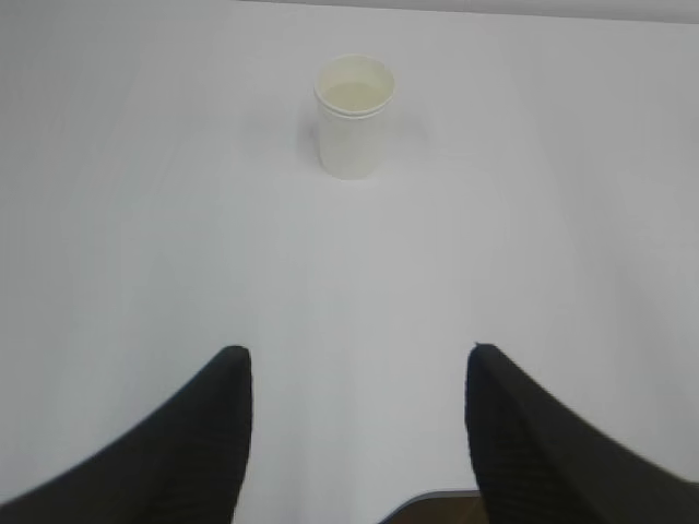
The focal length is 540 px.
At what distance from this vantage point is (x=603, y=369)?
387 millimetres

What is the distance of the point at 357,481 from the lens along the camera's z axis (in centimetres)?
33.3

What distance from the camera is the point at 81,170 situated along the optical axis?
0.475 meters

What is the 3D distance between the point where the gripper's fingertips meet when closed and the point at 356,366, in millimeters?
264

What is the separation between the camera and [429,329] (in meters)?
0.400

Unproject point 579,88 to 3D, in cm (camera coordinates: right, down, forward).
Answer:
(24.9, -16.9, 58.8)

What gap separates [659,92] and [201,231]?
0.509 metres

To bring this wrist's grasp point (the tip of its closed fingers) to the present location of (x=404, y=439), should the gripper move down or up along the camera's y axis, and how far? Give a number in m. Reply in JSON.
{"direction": "down", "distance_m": 0.091}

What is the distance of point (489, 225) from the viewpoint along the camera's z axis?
464mm

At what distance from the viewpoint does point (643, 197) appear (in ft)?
1.619

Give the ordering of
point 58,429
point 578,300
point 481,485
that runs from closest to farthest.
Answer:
point 481,485
point 58,429
point 578,300

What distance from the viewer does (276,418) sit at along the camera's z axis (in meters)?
0.354

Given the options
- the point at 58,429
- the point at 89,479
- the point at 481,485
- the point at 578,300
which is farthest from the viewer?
the point at 578,300

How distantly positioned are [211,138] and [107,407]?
0.262m

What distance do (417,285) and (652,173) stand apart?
0.270 metres

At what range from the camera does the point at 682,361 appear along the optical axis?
1.294 ft

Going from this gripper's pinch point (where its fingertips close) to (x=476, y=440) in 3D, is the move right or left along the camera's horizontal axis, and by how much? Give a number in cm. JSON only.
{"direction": "right", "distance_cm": 2.3}

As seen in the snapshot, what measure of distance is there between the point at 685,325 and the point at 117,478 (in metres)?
0.447

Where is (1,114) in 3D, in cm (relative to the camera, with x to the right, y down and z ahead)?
(-32.9, -12.3, 51.2)

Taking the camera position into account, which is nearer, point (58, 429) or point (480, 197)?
point (58, 429)

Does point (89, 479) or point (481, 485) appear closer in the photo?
point (89, 479)

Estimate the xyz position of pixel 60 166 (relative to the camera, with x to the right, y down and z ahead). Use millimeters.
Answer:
(-254, -68, 477)

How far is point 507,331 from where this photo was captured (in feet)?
1.318

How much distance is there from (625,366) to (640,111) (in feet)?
1.014

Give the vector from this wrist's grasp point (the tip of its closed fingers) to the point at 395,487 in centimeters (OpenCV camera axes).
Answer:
(2.6, 11.4, 21.2)

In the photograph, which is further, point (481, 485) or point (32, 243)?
point (32, 243)

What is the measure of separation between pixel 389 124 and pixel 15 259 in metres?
0.345
